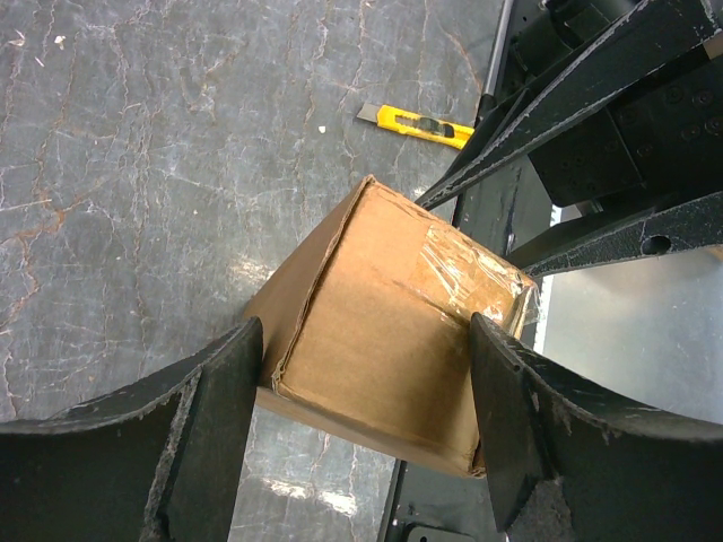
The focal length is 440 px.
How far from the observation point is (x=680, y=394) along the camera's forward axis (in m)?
0.53

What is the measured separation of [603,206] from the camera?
0.699 feet

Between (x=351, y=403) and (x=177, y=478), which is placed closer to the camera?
(x=177, y=478)

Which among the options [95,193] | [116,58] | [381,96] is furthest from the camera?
[381,96]

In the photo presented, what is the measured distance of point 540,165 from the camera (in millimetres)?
222

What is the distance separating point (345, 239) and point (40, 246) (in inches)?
10.38

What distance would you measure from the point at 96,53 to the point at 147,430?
36.1 centimetres

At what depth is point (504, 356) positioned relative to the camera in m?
0.11

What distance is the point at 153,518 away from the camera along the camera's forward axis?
0.245 feet

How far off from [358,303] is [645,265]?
1.795 feet

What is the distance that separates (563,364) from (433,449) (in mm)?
380

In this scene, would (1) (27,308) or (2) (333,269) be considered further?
(1) (27,308)

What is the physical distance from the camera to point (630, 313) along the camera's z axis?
0.52 metres

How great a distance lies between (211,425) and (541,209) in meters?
0.47

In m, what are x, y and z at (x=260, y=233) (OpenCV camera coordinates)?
(-0.086, -0.031, 0.355)

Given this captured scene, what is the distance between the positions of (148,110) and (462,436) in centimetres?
33.1

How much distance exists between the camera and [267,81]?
1.257 ft

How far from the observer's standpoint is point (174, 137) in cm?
34.1

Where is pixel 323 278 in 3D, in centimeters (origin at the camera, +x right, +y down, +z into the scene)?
(-1.3, 0.2, 12.8)

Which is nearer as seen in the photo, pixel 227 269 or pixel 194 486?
pixel 194 486

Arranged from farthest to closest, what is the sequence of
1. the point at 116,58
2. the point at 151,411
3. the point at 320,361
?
1. the point at 116,58
2. the point at 320,361
3. the point at 151,411

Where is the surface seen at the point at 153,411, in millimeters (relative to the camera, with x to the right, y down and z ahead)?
(-36, 23, 73)

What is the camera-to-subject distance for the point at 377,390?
129mm
